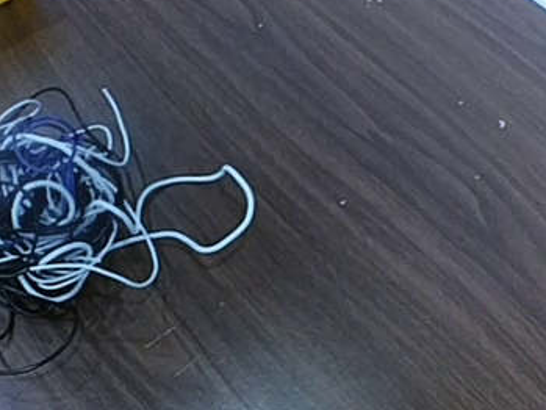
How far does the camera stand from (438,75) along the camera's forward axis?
356 millimetres

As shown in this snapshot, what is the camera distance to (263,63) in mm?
344

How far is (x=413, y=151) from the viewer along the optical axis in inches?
12.64

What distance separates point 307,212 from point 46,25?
0.236 meters

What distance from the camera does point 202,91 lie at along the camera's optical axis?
32.8 cm

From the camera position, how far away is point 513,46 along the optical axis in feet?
1.258

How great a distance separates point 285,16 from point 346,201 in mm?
156

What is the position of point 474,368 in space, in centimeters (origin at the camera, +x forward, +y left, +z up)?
(25.7, -10.6, -8.6)

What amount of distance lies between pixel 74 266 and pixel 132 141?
0.098m

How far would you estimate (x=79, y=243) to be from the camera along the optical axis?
235mm

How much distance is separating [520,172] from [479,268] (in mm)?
81

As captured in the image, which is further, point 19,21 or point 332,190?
point 19,21

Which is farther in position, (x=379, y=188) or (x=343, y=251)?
(x=379, y=188)

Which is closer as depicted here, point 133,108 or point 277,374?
point 277,374

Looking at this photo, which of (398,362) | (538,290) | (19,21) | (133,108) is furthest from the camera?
(19,21)

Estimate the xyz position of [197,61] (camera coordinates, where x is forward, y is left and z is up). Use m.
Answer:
(0.341, 0.050, 0.094)

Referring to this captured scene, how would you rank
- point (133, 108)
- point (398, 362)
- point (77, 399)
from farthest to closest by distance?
point (133, 108)
point (398, 362)
point (77, 399)

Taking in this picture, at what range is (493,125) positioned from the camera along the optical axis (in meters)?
0.339

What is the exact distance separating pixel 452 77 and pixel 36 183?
281 mm

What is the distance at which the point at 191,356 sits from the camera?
9.83 inches

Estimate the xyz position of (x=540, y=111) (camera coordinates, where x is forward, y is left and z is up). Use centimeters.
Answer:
(35.1, -19.5, 6.9)

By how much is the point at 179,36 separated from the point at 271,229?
158 mm

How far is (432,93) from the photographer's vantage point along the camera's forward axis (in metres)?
0.346
